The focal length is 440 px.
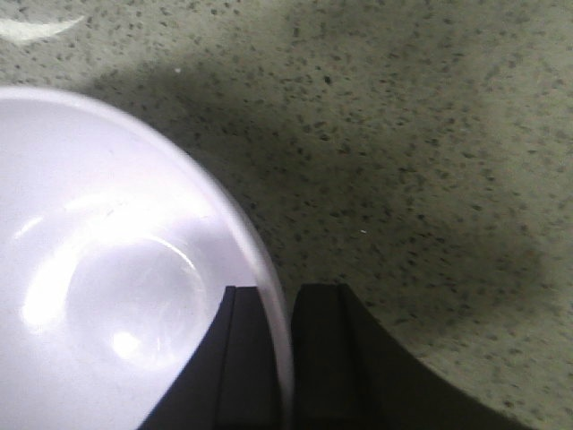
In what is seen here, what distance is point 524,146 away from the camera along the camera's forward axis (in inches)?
6.21

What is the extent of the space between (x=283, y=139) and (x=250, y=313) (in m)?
0.080

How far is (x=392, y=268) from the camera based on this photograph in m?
0.159

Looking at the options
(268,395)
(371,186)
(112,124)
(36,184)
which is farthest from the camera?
(371,186)

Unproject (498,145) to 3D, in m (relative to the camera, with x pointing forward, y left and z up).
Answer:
(0.158, -0.074, 0.020)

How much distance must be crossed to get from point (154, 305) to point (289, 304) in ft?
0.153

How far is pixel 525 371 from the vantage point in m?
0.159

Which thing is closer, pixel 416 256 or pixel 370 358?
pixel 370 358

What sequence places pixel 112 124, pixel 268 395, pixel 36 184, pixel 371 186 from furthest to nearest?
pixel 371 186 > pixel 36 184 > pixel 112 124 > pixel 268 395

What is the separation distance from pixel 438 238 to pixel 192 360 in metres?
0.106

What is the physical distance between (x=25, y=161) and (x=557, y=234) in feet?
0.570

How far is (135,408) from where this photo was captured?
151 millimetres

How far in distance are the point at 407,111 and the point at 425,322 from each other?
75 mm

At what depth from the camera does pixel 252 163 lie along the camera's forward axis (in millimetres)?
160

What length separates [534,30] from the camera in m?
0.157

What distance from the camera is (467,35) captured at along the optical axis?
0.517 feet

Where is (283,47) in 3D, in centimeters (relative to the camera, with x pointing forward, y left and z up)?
(15.9, 0.2, 5.5)

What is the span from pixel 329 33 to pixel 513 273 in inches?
4.21

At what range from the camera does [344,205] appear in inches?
6.27

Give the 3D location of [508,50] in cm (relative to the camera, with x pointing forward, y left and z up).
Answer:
(15.7, -7.7, 5.3)

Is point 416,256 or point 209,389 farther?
point 416,256

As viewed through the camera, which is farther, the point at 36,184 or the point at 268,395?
the point at 36,184

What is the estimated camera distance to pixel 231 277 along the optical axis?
142mm
